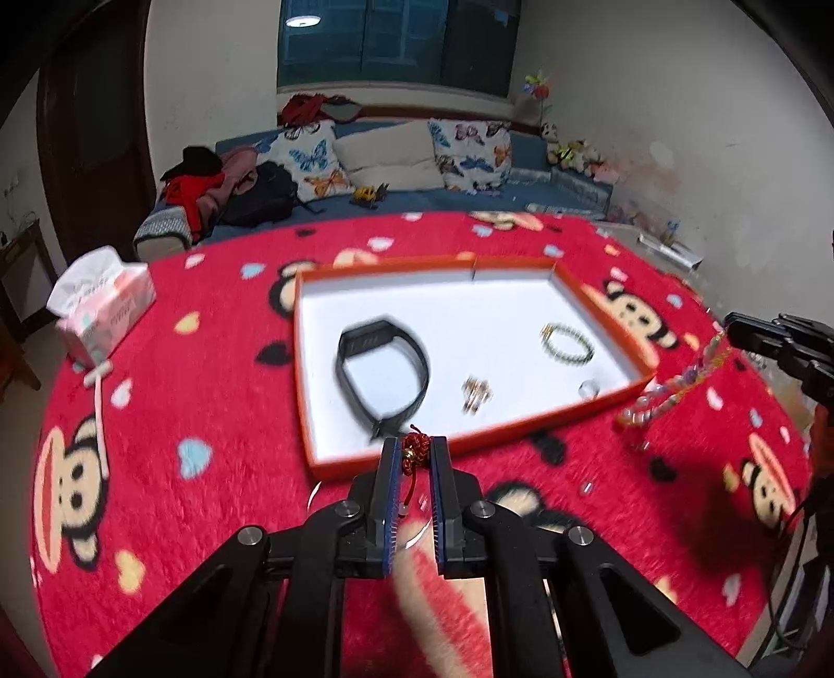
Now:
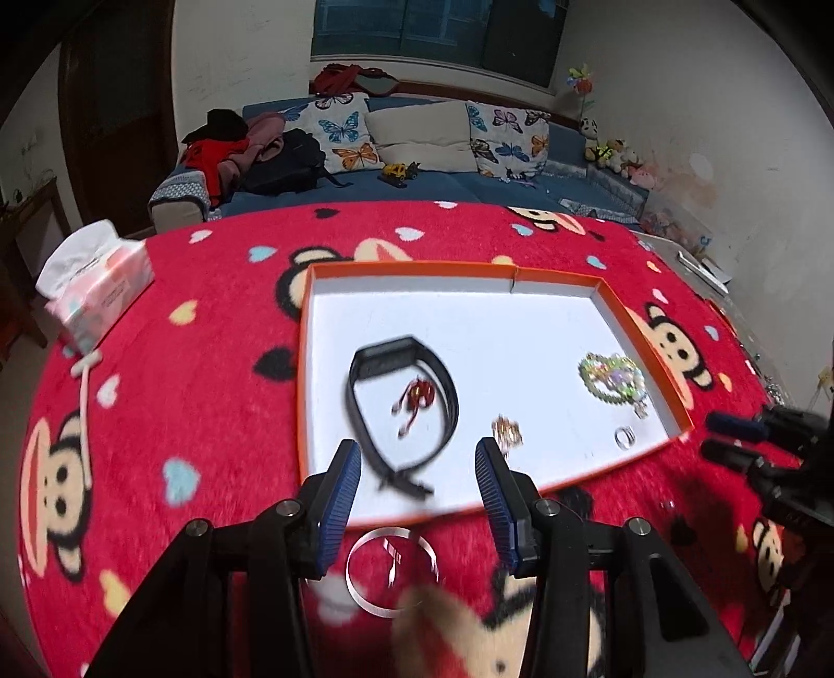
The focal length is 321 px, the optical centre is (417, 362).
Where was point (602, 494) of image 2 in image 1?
[574, 439]
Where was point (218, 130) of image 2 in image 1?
[194, 166]
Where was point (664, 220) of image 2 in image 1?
[631, 212]
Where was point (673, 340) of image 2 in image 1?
[633, 310]
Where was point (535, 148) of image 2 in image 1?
[498, 158]
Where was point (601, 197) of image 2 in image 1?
[568, 198]
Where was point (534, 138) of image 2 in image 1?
[496, 149]
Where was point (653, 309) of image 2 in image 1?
[611, 285]
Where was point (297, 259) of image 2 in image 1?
[285, 272]
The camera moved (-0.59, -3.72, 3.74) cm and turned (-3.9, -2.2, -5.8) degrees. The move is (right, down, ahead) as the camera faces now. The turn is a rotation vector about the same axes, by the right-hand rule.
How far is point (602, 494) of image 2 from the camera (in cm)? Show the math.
Same point in image 1: (574, 439)
Lens distortion: too large to triangulate
Depth by eye ~ 18.7 cm
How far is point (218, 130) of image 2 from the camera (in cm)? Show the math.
Same point in image 1: (194, 166)
Lens distortion: too large to triangulate
Depth by eye ~ 86.4 cm
